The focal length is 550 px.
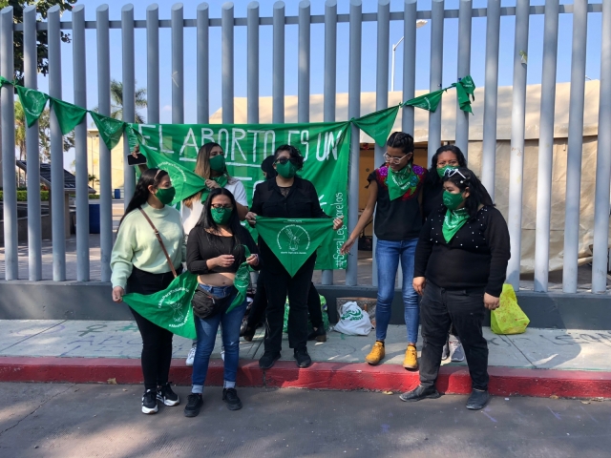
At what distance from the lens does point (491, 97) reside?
19.2ft

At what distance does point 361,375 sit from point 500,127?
4.34m

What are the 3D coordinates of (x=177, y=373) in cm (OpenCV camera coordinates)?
(-111, 125, 473)

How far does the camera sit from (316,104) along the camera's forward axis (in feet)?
26.4

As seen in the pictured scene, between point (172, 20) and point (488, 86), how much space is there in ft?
11.6

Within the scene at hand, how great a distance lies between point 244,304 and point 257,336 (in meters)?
1.61

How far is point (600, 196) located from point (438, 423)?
11.0ft

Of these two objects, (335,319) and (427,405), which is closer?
(427,405)

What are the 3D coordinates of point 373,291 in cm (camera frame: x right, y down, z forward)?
(76, 70, 608)

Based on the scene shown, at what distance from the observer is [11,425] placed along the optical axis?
12.8ft

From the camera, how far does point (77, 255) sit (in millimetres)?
6402

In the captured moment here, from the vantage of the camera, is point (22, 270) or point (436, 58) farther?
point (22, 270)

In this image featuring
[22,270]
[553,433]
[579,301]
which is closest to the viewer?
[553,433]

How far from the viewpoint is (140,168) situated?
6.02 m

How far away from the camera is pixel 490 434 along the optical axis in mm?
3740

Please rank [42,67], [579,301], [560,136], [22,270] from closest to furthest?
1. [579,301]
2. [560,136]
3. [22,270]
4. [42,67]

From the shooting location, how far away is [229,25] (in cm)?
604

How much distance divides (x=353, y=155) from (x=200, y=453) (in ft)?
11.9

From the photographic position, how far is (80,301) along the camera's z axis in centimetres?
628

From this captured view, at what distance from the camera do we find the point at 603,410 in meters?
4.16

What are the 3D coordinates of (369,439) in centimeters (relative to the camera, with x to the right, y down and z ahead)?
(43, 142, 369)

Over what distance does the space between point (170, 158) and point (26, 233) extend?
9832mm

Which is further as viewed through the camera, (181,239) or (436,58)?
(436,58)
